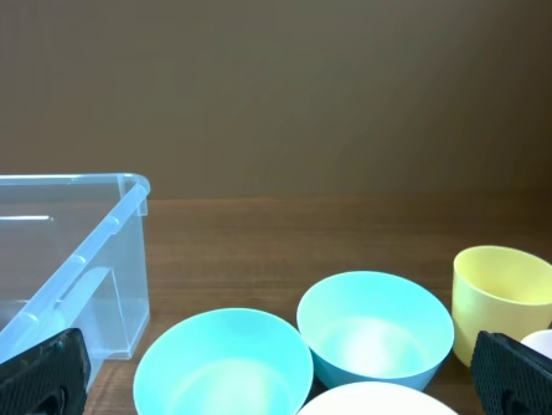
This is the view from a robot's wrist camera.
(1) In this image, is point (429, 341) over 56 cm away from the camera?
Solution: no
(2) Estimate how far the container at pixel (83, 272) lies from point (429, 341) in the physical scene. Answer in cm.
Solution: The distance from point (429, 341) to the container at pixel (83, 272) is 26 cm.
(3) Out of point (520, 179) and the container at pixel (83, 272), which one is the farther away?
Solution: Between the container at pixel (83, 272) and point (520, 179), the one that lies farther from the camera is point (520, 179).
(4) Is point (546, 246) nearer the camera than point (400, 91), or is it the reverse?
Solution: Between point (546, 246) and point (400, 91), the lens is nearest to point (546, 246).
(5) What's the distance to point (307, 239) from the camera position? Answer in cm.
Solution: The camera is separated from point (307, 239) by 52 cm.
